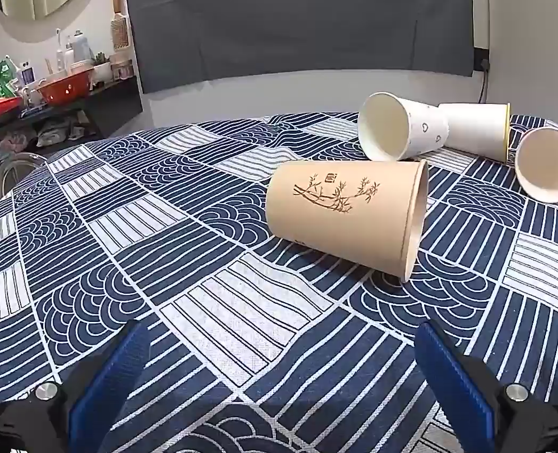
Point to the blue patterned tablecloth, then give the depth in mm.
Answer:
(228,300), 180 mm

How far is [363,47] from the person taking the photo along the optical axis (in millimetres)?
897

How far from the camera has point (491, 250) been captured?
195 millimetres

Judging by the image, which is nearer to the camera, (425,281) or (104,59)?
(425,281)

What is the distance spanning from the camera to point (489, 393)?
6.3 centimetres

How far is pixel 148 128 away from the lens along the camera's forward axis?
1.057 meters

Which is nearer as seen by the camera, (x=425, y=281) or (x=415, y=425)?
(x=415, y=425)

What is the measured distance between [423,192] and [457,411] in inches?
5.84

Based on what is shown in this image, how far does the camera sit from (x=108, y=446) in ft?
0.345

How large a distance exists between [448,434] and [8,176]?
3.631 feet

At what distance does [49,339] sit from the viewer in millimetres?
155

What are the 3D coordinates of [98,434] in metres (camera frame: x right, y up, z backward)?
(-0.048, -0.055, -0.064)

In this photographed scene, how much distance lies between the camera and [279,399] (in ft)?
0.417

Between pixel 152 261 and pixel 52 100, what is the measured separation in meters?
0.804

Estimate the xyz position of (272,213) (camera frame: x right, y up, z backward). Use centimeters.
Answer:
(-0.4, 0.7, -19.0)

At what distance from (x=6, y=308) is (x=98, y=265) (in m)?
0.086

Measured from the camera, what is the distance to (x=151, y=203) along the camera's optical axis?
0.947 ft

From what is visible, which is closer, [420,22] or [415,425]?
[415,425]

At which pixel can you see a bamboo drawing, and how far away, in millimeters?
(339,198), 164 millimeters
